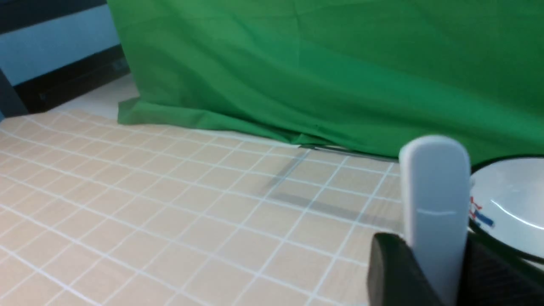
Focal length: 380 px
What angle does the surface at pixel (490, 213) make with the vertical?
Approximately 50 deg
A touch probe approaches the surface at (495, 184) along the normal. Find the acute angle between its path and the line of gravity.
Approximately 58 deg
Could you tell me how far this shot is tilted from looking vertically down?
Approximately 60 deg
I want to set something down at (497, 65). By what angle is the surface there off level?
Approximately 84 deg
